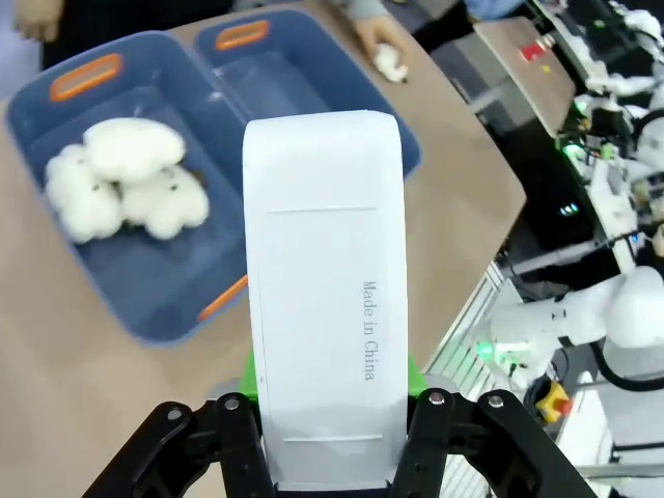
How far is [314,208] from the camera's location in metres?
0.101

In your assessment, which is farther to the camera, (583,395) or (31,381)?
(583,395)

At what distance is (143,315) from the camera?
0.326 m

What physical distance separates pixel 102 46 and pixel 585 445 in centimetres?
138.5

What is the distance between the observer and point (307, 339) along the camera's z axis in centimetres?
10.3

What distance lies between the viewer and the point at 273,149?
101 millimetres

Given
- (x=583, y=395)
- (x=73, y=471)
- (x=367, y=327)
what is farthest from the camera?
(x=583, y=395)

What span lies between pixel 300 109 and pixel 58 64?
0.322 metres

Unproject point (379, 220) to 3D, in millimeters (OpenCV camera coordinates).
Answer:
(13, -9, 101)

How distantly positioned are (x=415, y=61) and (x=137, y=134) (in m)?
0.621

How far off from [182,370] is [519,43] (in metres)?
2.095

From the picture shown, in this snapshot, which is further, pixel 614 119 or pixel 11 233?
pixel 614 119

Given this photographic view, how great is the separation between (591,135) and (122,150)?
72.0 cm

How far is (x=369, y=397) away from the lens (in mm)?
103

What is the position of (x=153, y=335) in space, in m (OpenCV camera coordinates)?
(-0.169, 0.077, 0.325)

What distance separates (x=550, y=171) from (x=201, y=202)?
1.688 m

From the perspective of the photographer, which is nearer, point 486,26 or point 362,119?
point 362,119

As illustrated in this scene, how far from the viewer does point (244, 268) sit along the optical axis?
39.2 cm

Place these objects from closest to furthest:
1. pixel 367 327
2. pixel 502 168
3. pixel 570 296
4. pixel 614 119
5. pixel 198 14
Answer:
1. pixel 367 327
2. pixel 198 14
3. pixel 614 119
4. pixel 570 296
5. pixel 502 168

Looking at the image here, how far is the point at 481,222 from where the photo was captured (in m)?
0.656

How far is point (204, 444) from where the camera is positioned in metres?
0.096

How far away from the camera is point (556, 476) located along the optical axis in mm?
69

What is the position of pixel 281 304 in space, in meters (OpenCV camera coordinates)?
(-0.014, 0.014, 0.102)
